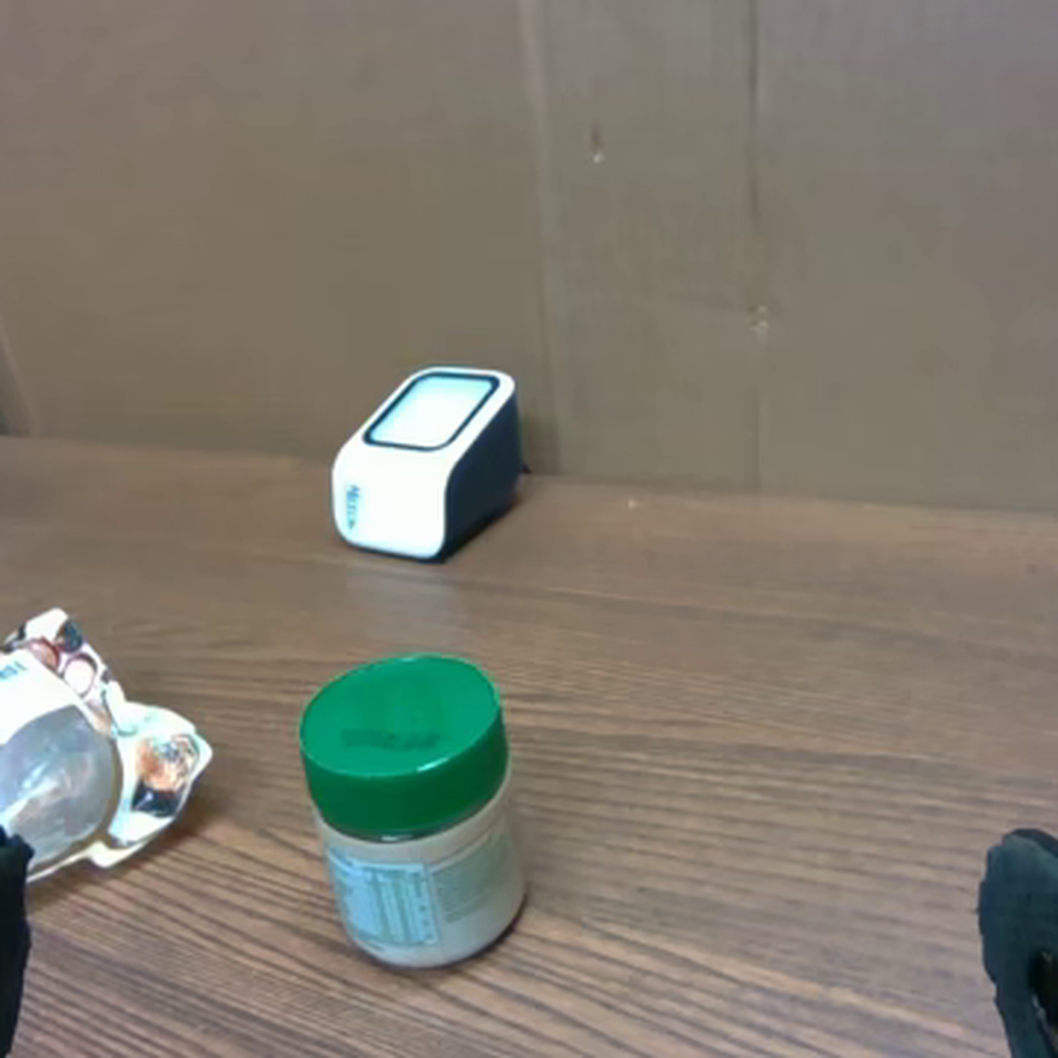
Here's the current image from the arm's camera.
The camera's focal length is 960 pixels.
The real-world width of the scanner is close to 12.5 centimetres.
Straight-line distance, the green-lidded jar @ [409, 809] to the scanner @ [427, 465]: 32.3 centimetres.
